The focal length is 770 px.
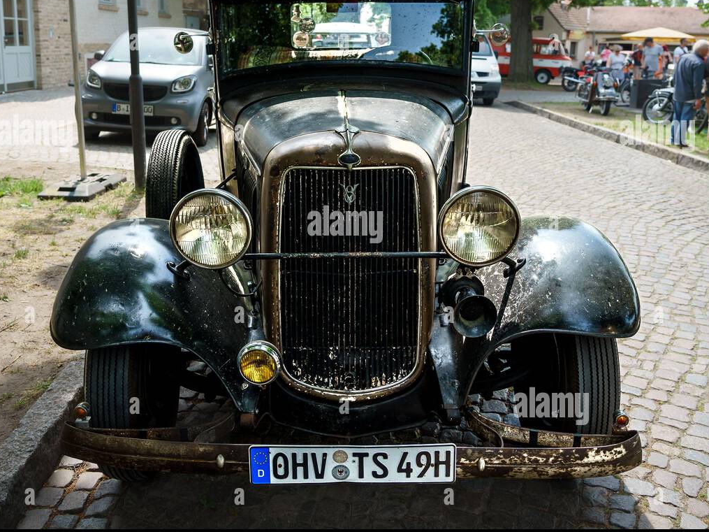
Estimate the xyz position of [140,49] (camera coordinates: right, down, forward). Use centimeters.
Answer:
(-343, -346, 1235)

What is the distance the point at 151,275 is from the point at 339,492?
4.15ft

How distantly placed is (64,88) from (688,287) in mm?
17436

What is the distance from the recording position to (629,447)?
2842 mm

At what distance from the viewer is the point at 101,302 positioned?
3.06 metres

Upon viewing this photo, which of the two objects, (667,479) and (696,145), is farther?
(696,145)

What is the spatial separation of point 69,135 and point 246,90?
8911 millimetres

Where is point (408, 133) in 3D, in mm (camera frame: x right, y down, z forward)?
(223, -551, 3216)

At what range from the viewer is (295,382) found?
304 centimetres

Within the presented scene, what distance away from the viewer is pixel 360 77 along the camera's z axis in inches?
159

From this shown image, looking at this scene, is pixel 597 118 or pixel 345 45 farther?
pixel 597 118

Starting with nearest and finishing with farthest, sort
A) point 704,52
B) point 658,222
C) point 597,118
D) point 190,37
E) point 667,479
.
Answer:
point 667,479
point 190,37
point 658,222
point 704,52
point 597,118

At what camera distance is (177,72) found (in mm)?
11561

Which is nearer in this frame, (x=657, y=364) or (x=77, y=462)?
(x=77, y=462)

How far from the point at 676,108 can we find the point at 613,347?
1162cm

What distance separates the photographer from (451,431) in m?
3.80

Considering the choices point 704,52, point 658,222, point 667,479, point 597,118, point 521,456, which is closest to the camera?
point 521,456

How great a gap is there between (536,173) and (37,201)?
6256 millimetres

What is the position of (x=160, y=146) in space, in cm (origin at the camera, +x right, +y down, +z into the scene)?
(-125, -77, 495)

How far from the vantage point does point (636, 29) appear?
229 ft

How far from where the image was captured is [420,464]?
2744 millimetres

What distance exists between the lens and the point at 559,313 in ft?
10.2
